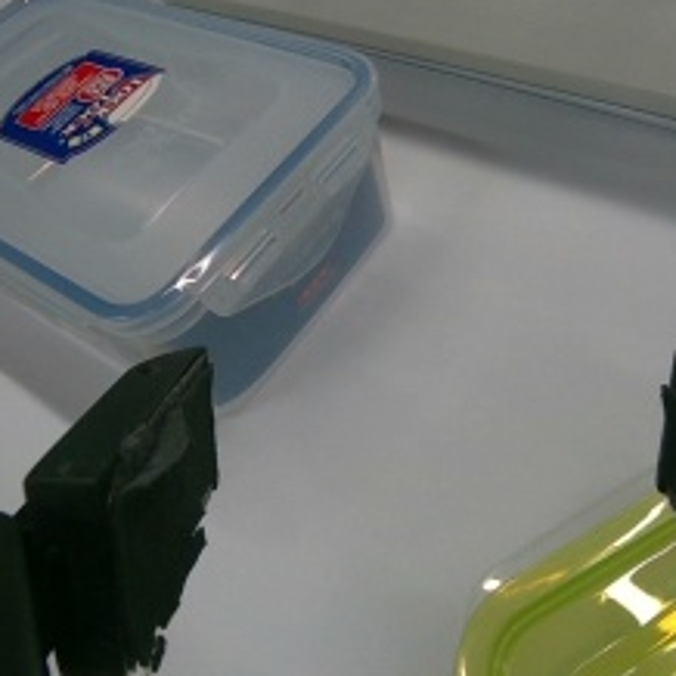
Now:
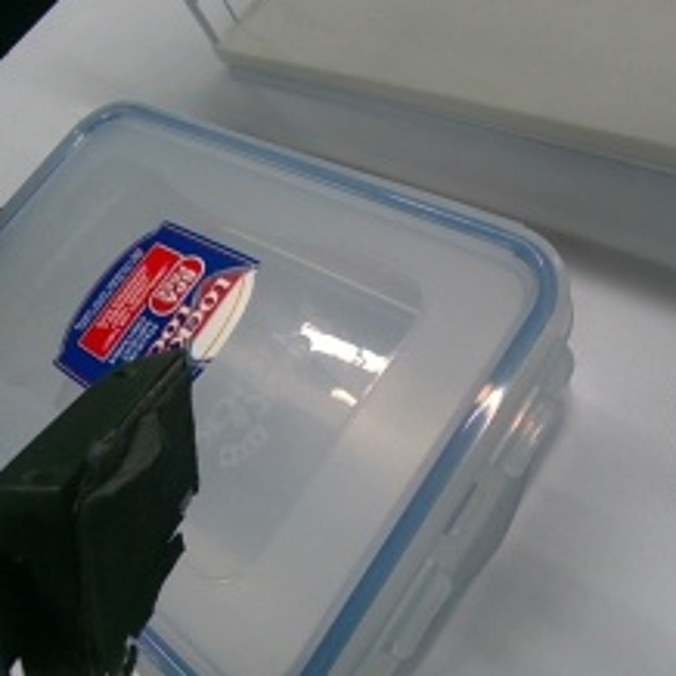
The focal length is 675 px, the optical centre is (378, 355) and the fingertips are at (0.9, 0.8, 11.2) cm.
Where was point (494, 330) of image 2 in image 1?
[324, 102]
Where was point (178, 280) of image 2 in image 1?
[100, 82]
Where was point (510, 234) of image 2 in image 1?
[343, 54]
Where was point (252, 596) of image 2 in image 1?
[139, 253]
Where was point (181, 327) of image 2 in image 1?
[101, 107]
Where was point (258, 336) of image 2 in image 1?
[159, 109]
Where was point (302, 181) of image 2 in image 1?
[202, 25]
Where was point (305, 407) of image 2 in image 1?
[188, 147]
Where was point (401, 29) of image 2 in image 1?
out of view
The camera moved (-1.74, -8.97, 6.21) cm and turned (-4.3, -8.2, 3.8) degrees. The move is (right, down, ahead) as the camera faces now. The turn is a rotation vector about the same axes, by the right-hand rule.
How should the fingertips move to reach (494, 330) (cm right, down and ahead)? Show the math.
Same point in image 1: (324, 102)
Lens distortion: small
Without the rotation = (324, 102) rotated by (4.3, 8.2, -3.8) degrees = (402, 44)
Shift in y = 44 − 330 = -286 px
Pixels from centre = 44 − 355 = -311 px
Depth = (focal length × move down − pixels from centre × move ahead) ÷ shift = (675 × (-8.97) − (-311) × 6.21) ÷ (-286) = (-6054.75 − (-1931.31)) ÷ (-286) = -4123.44 ÷ (-286) = 14.4 cm
Right of the camera = (x − centre x) × depth ÷ focal length = (494 − 378) × 14.4 ÷ 675 = 2.5 cm
Down from the camera = (y − centre y) × depth ÷ focal length = (330 − 355) × 14.4 ÷ 675 = -0.5 cm
From the fingertips = (right, down, depth) − fingertips = (2.5, -0.5, 14.4) − (0.9, 0.8, 11.2) = (1.6, -1.3, 3.2) cm
Would the fingertips close on that exact spot? no
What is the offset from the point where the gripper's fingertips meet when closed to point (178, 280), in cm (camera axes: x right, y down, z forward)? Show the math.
Same point in image 1: (100, 82)
Lens distortion: small
Without the rotation = (100, 82) rotated by (4.3, 8.2, -3.8) degrees = (182, 52)
Shift in y = 52 − 280 = -228 px
Pixels from centre = 52 − 355 = -303 px
Depth = (focal length × move down − pixels from centre × move ahead) ÷ shift = (675 × (-8.97) − (-303) × 6.21) ÷ (-228) = (-6054.75 − (-1881.63)) ÷ (-228) = -4173.12 ÷ (-228) = 18.3 cm
Right of the camera = (x − centre x) × depth ÷ focal length = (178 − 378) × 18.3 ÷ 675 = -5.4 cm
Down from the camera = (y − centre y) × depth ÷ focal length = (280 − 355) × 18.3 ÷ 675 = -2.0 cm
From the fingertips = (right, down, depth) − fingertips = (-5.4, -2.0, 18.3) − (0.9, 0.8, 11.2) = (-6.3, -2.8, 7.1) cm
Would the fingertips close on that exact spot? no
